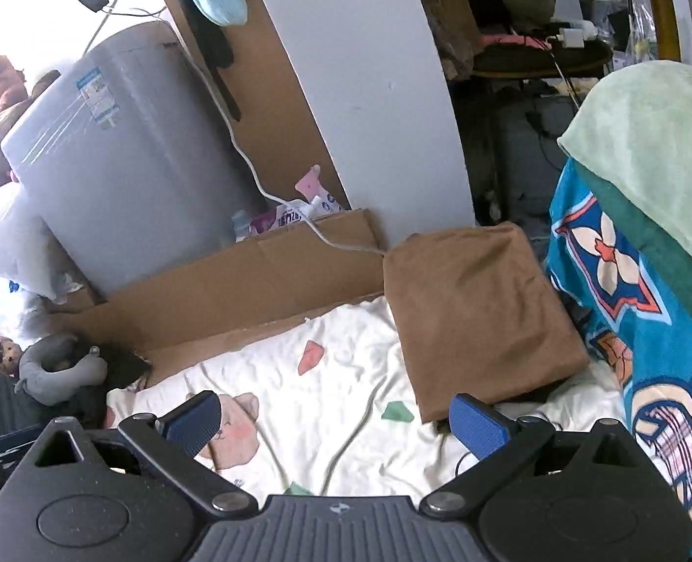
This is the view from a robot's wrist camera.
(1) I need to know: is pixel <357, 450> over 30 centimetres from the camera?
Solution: yes
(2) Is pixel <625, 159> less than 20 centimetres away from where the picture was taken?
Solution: no
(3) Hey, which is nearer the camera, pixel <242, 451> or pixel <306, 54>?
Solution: pixel <306, 54>
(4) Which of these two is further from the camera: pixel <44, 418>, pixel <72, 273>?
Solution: pixel <72, 273>
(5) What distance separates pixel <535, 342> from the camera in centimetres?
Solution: approximately 50.2 centimetres
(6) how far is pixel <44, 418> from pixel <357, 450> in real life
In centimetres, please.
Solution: approximately 86.7 centimetres
